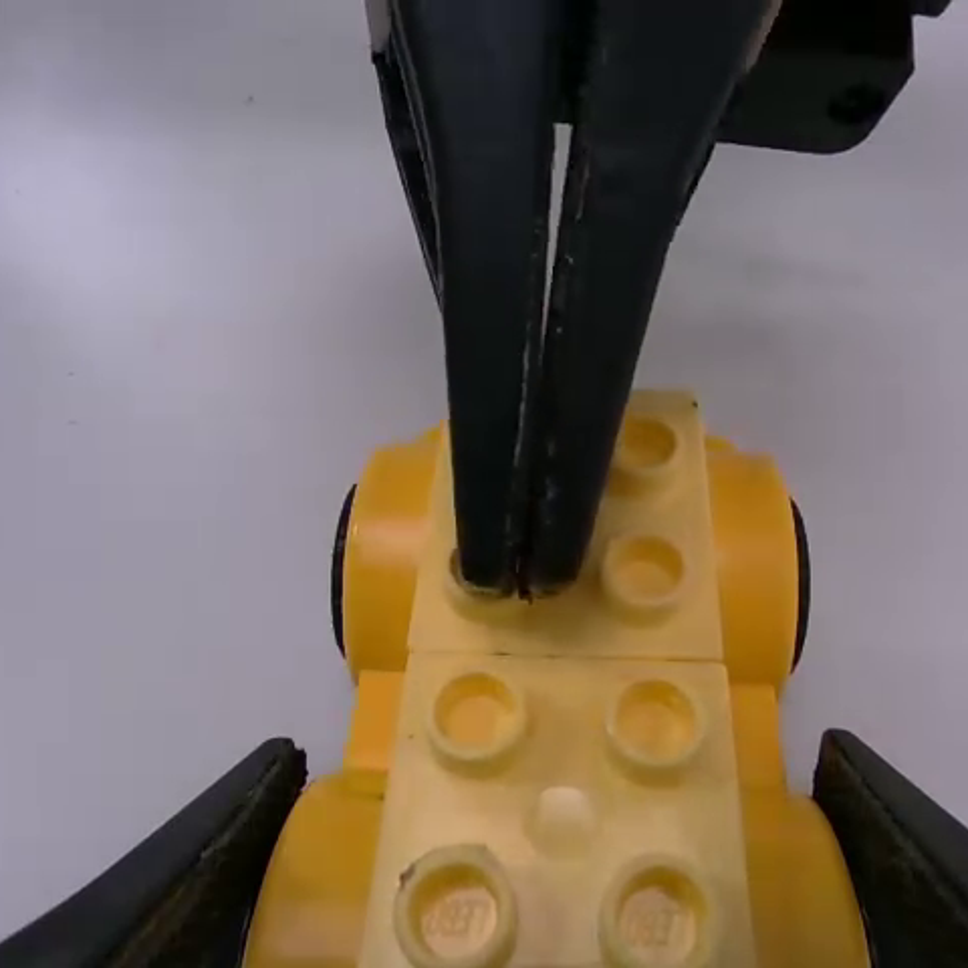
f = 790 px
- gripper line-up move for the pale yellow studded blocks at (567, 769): right by 0.0cm; up by 2.4cm
